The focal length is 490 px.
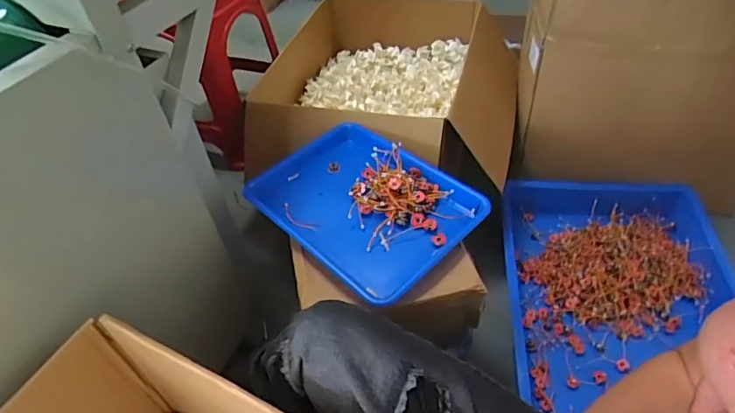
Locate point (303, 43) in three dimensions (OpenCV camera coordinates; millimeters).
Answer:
(-179, -454, 1365)

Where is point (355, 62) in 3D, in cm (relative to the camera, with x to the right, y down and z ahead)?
(-3.2, -39.6, 135.0)

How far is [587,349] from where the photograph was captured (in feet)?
3.055

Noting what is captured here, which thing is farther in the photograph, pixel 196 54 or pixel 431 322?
pixel 196 54

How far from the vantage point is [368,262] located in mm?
713

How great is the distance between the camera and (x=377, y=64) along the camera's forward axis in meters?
1.360

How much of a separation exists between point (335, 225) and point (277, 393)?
10.85 inches

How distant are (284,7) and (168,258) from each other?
5.662ft

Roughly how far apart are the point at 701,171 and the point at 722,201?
10.6cm

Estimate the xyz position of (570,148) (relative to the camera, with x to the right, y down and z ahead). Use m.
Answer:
(0.465, -0.133, 1.121)

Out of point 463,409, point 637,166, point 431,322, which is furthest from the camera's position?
point 637,166

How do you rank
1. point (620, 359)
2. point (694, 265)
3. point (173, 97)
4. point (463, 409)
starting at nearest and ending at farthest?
point (463, 409) < point (173, 97) < point (620, 359) < point (694, 265)

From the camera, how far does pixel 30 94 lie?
59.9 cm

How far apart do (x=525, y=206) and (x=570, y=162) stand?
145 mm

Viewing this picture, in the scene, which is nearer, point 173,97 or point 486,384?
point 486,384

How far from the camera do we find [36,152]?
0.642 meters

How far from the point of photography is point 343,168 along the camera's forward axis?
33.68 inches

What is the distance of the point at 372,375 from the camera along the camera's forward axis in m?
0.473

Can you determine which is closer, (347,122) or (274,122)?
(347,122)

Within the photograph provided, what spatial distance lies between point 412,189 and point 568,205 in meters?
0.543

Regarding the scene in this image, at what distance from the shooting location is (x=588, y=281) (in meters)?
0.997

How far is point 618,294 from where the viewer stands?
3.203ft

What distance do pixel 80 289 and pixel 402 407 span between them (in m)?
0.547
